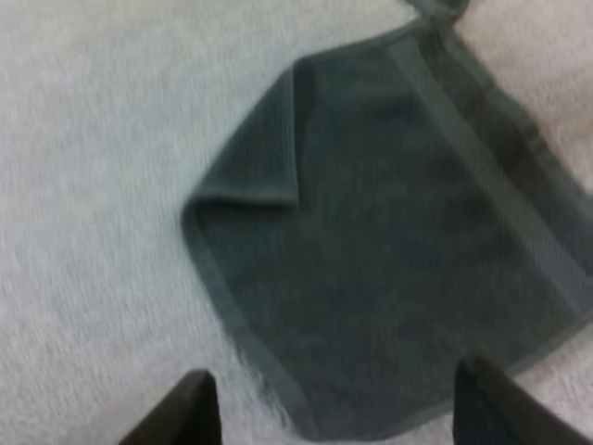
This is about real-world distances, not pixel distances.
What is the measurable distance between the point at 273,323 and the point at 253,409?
0.049 metres

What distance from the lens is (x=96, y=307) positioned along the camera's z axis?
0.324 metres

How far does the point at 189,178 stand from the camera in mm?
355

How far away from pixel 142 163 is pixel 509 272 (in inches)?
9.38

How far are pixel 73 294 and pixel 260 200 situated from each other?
4.79 inches

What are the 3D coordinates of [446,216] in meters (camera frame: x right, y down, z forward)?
(0.088, -0.010, 0.360)

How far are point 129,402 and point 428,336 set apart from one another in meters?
0.173

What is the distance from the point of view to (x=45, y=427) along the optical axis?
30.1 centimetres

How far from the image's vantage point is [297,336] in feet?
1.078

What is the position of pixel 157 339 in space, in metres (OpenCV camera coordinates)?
(-0.085, 0.061, 0.321)

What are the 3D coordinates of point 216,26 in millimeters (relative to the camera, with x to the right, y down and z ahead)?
(-63, -143, 393)

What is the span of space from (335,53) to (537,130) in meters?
0.147

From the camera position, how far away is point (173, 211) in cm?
34.7

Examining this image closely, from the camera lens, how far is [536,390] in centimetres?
33.0

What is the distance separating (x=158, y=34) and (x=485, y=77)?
0.227m

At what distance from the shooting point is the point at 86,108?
14.38 inches

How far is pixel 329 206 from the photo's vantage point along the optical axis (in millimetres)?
357

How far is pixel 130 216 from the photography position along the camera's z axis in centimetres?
34.4
